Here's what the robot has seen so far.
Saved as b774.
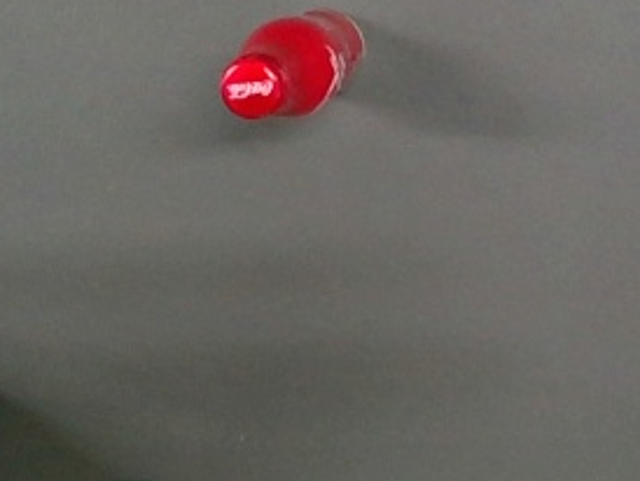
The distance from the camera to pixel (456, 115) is 58.2 cm.
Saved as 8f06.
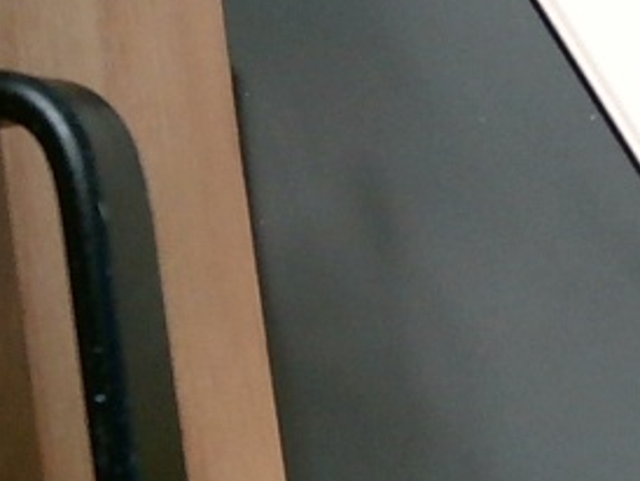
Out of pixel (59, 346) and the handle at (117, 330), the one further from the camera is pixel (59, 346).
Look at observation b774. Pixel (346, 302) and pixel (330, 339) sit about 3.1 cm from each other.
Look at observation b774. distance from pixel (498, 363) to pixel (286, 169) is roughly 20.0 cm
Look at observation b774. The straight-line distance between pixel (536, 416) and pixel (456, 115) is 22.5 cm.
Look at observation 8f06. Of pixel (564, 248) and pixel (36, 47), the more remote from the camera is pixel (564, 248).
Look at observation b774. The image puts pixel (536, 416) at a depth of 63.7 cm.
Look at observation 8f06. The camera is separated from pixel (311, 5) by 40.8 cm.
